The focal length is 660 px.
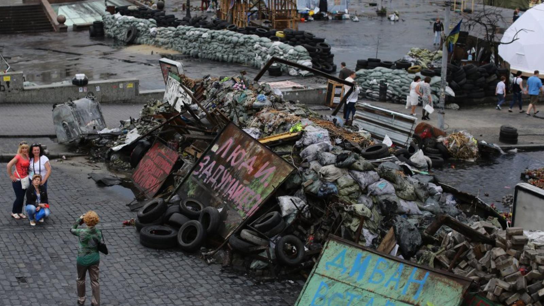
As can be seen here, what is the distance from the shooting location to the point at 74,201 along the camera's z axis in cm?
1327

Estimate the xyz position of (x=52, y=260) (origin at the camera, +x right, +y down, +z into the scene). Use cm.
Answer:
(-350, 172, 1048)

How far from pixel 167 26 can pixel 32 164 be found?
990 inches

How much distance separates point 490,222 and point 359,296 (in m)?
3.83

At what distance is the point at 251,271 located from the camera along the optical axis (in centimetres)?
1048

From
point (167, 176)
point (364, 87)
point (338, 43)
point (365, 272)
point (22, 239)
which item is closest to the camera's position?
point (365, 272)

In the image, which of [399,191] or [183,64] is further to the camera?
[183,64]

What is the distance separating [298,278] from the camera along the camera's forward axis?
10.4 meters

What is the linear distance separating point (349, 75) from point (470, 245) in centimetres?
1447

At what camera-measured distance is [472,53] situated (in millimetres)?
30562

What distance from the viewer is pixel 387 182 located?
11578 millimetres

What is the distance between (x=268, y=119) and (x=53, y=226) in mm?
5070

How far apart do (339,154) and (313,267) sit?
332 cm

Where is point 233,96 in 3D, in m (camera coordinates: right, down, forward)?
(-0.95, -1.39, 15.94)

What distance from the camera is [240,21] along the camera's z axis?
37.2m

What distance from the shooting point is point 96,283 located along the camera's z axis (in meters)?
8.98

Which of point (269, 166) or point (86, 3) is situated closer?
point (269, 166)

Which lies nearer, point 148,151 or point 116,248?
point 116,248

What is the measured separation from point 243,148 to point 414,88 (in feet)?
36.2

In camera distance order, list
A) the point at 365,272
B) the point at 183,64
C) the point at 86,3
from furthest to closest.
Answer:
1. the point at 86,3
2. the point at 183,64
3. the point at 365,272

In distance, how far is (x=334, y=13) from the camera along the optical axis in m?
46.2

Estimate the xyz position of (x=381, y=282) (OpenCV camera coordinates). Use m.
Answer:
(1.44, 1.70, 8.63)

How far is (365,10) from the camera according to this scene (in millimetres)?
50969
